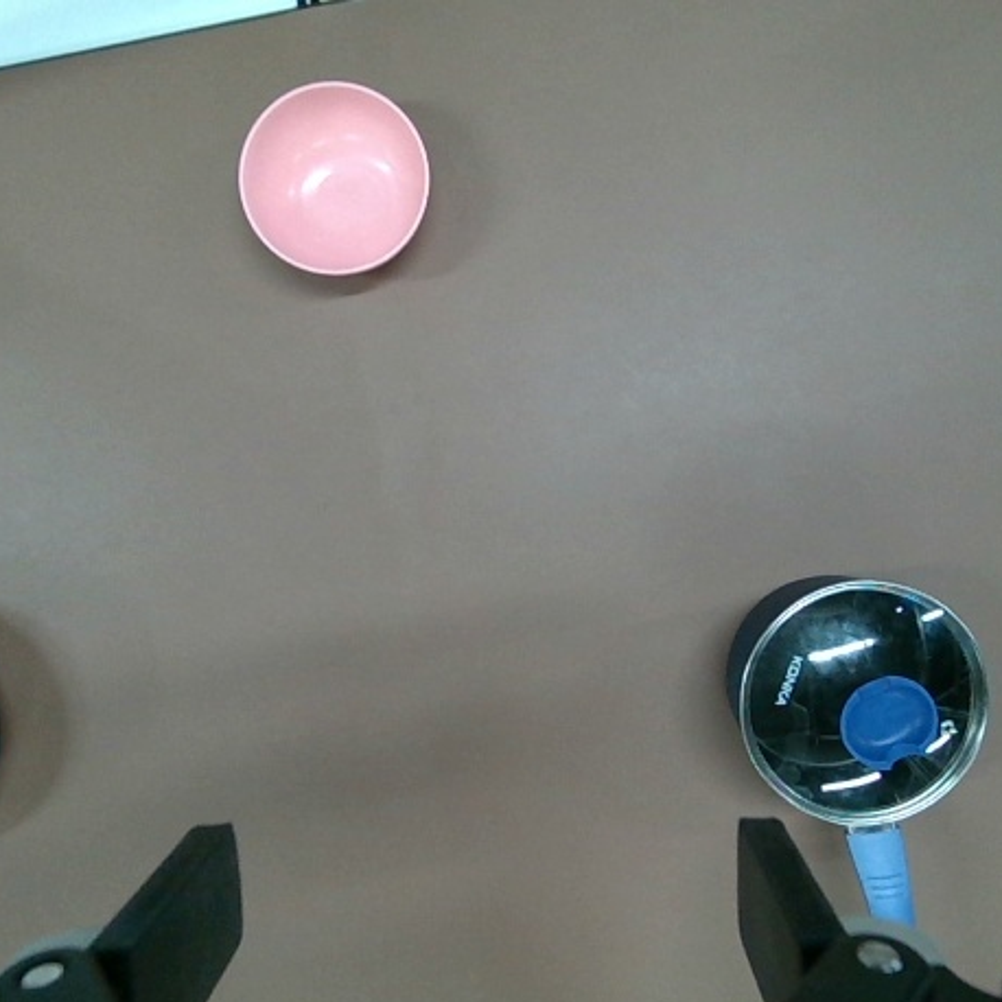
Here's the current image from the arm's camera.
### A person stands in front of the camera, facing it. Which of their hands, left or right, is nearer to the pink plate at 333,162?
right

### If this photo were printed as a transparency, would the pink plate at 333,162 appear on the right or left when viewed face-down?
right

